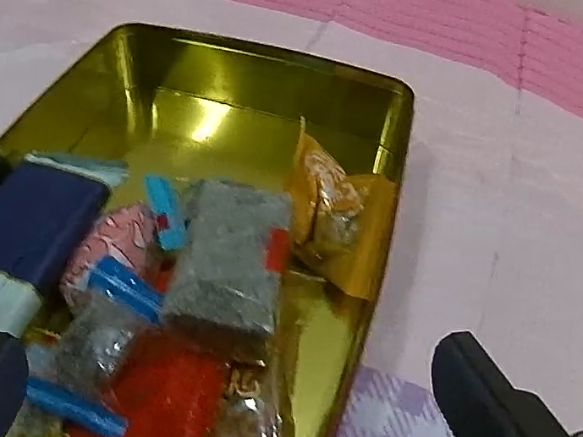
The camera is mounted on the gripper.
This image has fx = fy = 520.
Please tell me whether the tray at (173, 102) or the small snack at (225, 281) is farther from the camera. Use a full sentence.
Given the tray at (173, 102) and the small snack at (225, 281), the farther one from the lens is the tray.
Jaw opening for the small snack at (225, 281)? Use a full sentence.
Edge to edge, the small snack at (225, 281) spans 1.3 inches.
